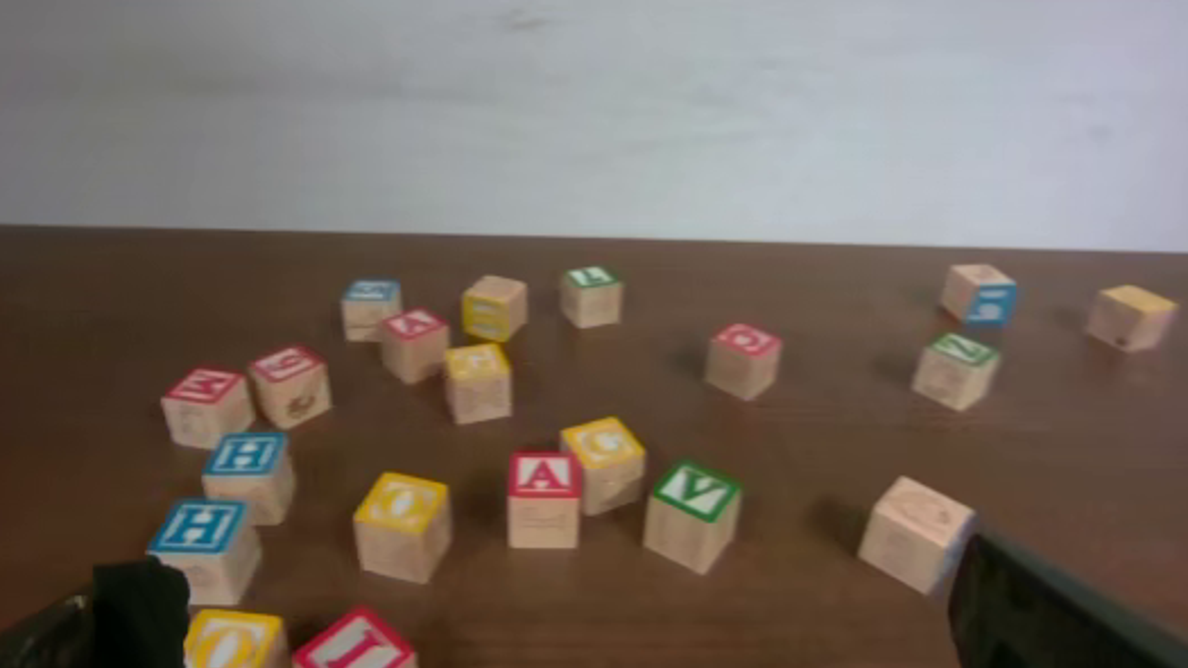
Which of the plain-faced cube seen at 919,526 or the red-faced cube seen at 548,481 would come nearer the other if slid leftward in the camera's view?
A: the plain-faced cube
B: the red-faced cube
A

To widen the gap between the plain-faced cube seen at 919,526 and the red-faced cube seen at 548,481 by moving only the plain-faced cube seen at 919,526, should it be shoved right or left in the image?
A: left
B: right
B

